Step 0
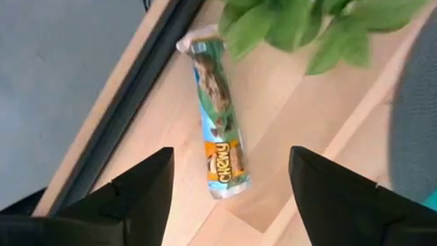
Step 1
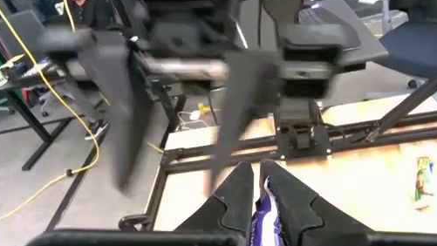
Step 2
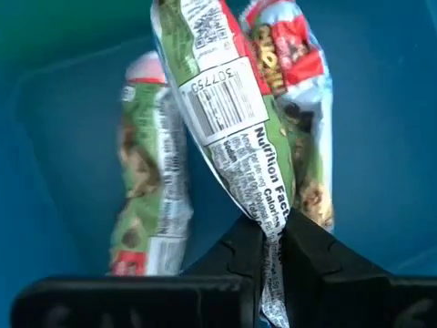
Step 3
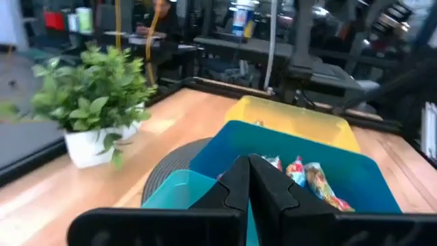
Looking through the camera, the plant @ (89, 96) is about 31.4cm away.
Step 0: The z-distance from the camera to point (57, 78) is 74.0cm.
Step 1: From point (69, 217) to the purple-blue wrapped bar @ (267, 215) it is 236.6cm.
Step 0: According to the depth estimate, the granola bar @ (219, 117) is 21.8cm from the camera.
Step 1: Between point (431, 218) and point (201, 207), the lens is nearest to point (201, 207).
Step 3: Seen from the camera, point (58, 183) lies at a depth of 30.2cm.
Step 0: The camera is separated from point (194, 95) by 24.0cm.
